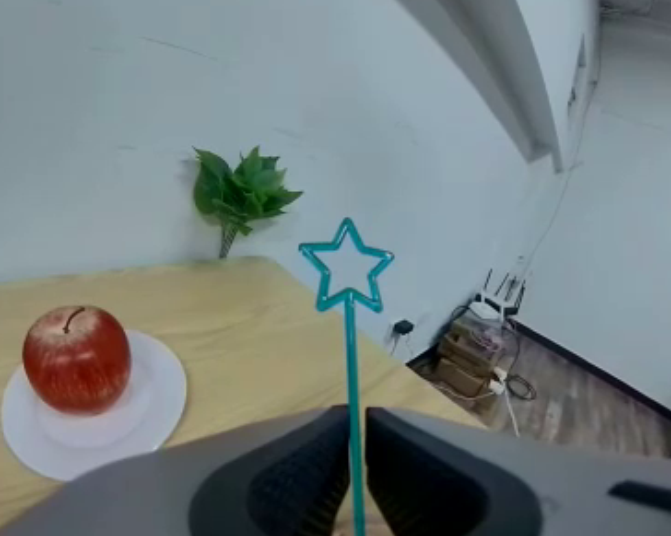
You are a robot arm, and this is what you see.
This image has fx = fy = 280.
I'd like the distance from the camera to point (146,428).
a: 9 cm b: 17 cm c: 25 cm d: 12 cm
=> b
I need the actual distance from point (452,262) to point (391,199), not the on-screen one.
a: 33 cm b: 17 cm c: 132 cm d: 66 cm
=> d
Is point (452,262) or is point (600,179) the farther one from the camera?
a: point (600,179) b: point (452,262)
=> a
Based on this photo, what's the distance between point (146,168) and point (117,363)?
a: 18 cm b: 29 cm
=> b
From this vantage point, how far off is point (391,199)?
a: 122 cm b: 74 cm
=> b
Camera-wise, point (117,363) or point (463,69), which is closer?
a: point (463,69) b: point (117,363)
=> b
